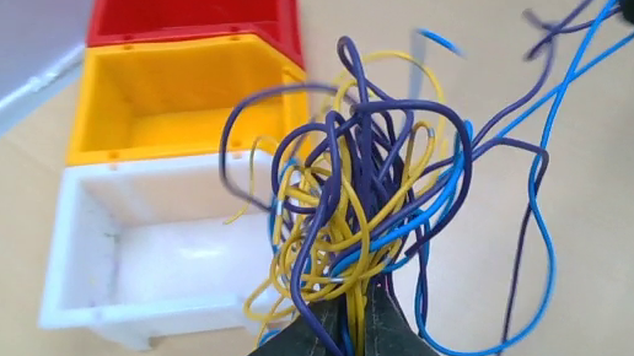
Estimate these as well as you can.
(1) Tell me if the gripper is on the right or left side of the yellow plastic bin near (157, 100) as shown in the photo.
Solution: right
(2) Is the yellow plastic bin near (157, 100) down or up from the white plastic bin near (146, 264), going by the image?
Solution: up
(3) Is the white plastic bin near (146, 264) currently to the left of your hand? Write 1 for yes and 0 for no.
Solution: 1
